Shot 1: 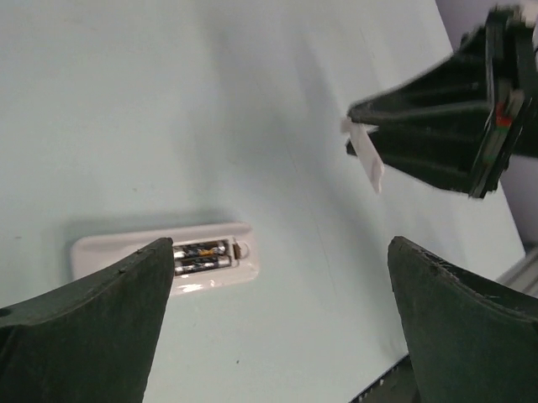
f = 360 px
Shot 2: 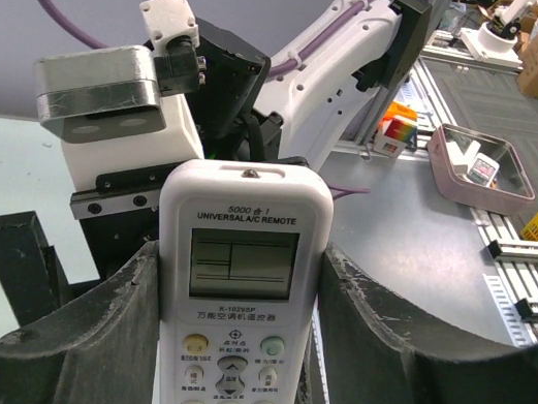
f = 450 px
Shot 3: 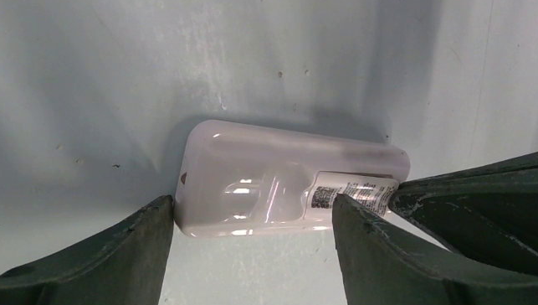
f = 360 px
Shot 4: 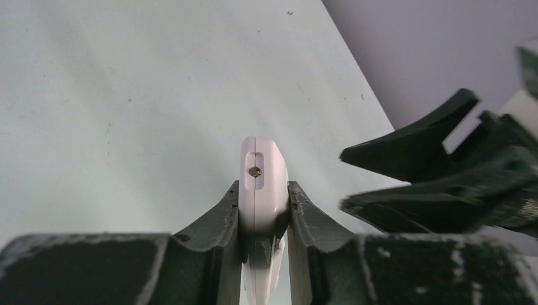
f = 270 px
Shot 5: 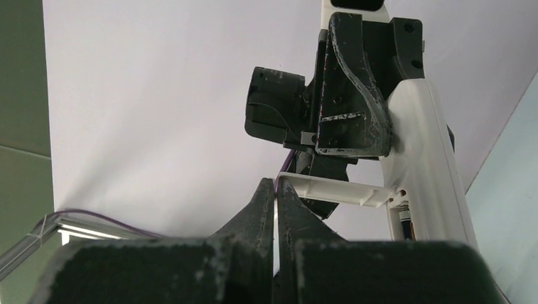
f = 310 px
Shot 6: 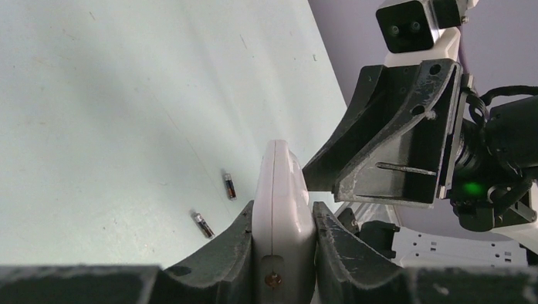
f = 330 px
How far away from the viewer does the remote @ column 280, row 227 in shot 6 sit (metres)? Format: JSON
{"estimate_m": 0.102}
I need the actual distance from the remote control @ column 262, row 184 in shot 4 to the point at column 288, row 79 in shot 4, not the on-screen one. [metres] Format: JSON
{"estimate_m": 0.504}
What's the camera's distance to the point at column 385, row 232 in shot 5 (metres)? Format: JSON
{"estimate_m": 0.766}
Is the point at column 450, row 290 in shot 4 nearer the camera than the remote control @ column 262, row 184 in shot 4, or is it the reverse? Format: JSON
{"estimate": "point at column 450, row 290 in shot 4"}
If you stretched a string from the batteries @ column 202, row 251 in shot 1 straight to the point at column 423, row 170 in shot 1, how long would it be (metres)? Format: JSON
{"estimate_m": 0.166}
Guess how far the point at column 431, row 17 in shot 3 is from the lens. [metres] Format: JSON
{"estimate_m": 0.198}
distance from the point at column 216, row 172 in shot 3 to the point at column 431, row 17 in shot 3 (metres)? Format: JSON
{"estimate_m": 0.148}
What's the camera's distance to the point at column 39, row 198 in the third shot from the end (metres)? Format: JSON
{"estimate_m": 0.311}
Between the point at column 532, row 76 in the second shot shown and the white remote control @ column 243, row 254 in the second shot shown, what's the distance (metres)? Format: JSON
{"estimate_m": 3.457}
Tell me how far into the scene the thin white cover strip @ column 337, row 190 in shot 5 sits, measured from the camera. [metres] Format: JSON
{"estimate_m": 0.146}
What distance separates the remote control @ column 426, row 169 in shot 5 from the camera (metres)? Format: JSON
{"estimate_m": 0.131}
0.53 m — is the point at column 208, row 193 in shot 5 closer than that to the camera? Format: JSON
{"estimate": false}
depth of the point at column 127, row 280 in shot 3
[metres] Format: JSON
{"estimate_m": 0.095}
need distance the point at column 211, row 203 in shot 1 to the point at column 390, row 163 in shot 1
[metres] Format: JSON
{"estimate_m": 0.148}
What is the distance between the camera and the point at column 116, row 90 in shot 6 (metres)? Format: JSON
{"estimate_m": 0.429}
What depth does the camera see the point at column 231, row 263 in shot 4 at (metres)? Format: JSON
{"estimate_m": 0.083}
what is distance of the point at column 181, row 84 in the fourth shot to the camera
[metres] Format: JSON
{"estimate_m": 0.449}
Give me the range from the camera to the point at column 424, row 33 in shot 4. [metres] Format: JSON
{"estimate_m": 0.648}
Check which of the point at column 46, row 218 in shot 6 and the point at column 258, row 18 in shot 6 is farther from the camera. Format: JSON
{"estimate": "point at column 258, row 18 in shot 6"}
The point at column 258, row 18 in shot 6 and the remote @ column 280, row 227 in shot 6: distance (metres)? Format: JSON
{"estimate_m": 0.589}
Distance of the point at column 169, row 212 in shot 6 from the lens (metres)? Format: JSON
{"estimate_m": 0.451}
